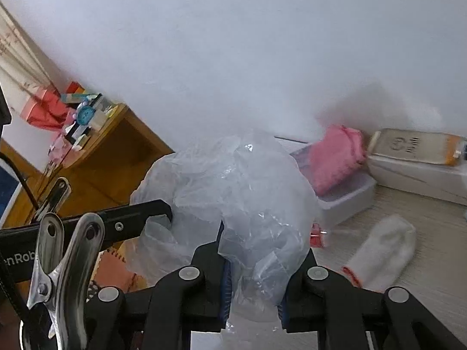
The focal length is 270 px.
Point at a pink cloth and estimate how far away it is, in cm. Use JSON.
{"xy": [339, 154], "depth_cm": 26.0}
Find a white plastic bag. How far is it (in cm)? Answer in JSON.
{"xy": [277, 202], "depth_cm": 10.3}
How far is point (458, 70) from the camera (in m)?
0.15
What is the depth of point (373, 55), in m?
0.20
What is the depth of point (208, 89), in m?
0.44
